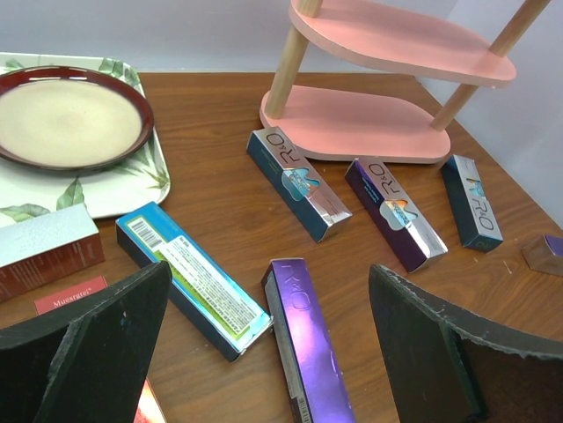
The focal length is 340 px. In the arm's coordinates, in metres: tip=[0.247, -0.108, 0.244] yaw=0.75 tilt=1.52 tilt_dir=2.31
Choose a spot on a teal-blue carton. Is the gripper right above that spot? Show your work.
Teal-blue carton: pixel (215, 304)
Spot straight below the gripper: (208, 390)
Offset right in the image ≈ -0.006 m (measured parallel to the ground, though from here the point appears right of the landing spot)
Offset up in the image ≈ 0.068 m
Image right, in the arm's axes = (cos(yaw), sin(yaw)) = (cos(0.75), sin(0.75)) = (0.732, 0.682)
Image up, in the arm's axes = (-sin(yaw), cos(yaw)) = (-0.682, 0.732)
Move = offset right * image right + offset up * image up = -0.006 * (0.732, 0.682) + 0.068 * (-0.682, 0.732) = (-0.051, 0.046) m
Target = tip + move = (0.247, -0.108) + (-0.051, 0.046) = (0.196, -0.062) m
Distance to move = sqrt((-0.051)^2 + 0.046^2) = 0.069 m
Lined up (within 0.02 m)? 0.069 >= 0.02, so no
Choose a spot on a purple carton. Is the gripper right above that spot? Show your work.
Purple carton: pixel (319, 400)
Spot straight below the gripper: (208, 390)
Offset right in the image ≈ 0.095 m
Offset up in the image ≈ -0.012 m
Image right, in the arm's axes = (cos(yaw), sin(yaw)) = (cos(0.75), sin(0.75)) = (0.732, 0.682)
Image up, in the arm's axes = (-sin(yaw), cos(yaw)) = (-0.682, 0.732)
Move = offset right * image right + offset up * image up = 0.095 * (0.732, 0.682) + (-0.012) * (-0.682, 0.732) = (0.078, 0.056) m
Target = tip + move = (0.247, -0.108) + (0.078, 0.056) = (0.325, -0.052) m
Distance to move = sqrt(0.078^2 + 0.056^2) = 0.096 m
Lined up (within 0.02 m)? 0.096 >= 0.02, so no
